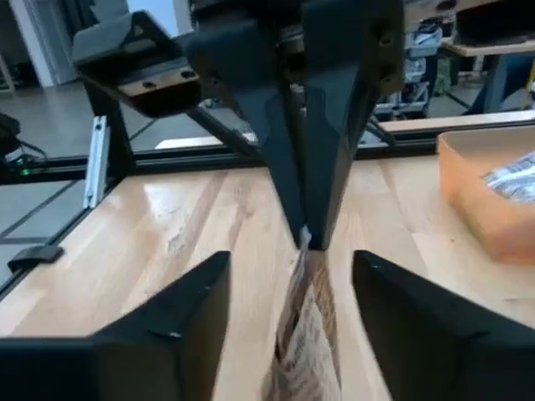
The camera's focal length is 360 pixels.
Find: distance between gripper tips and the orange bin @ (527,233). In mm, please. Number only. 293
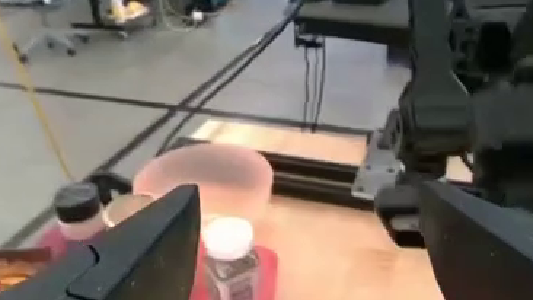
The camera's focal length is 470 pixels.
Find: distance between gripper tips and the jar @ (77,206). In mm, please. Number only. 413
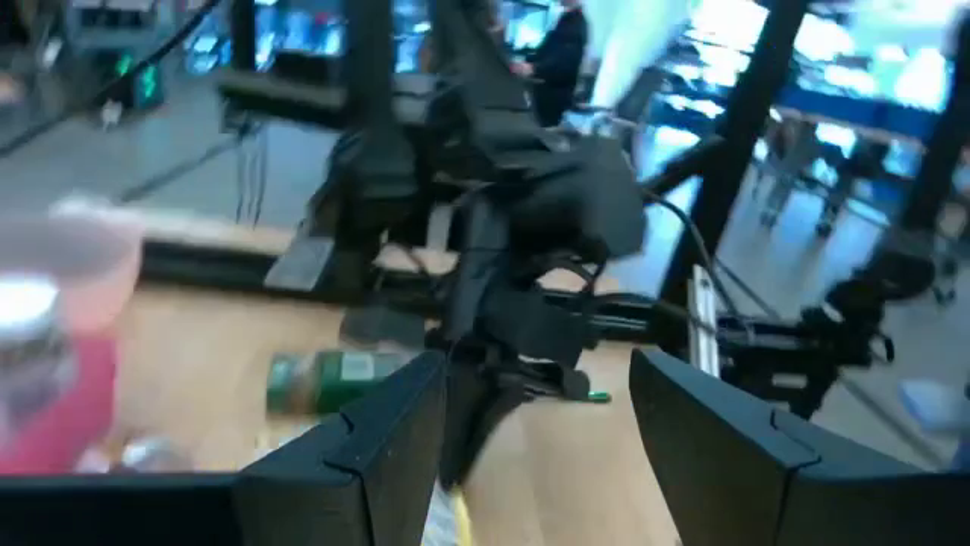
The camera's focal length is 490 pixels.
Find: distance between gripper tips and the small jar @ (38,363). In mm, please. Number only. 310
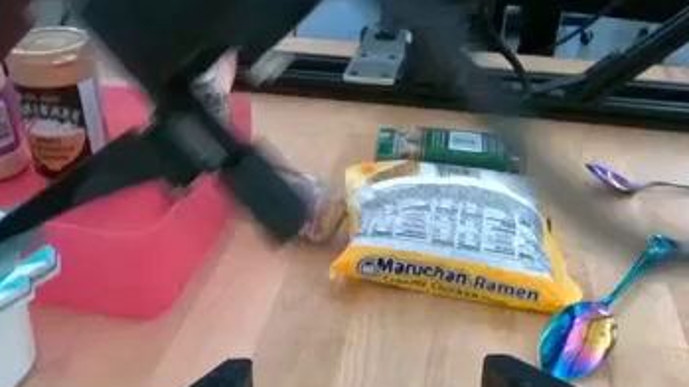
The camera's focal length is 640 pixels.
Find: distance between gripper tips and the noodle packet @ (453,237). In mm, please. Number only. 280
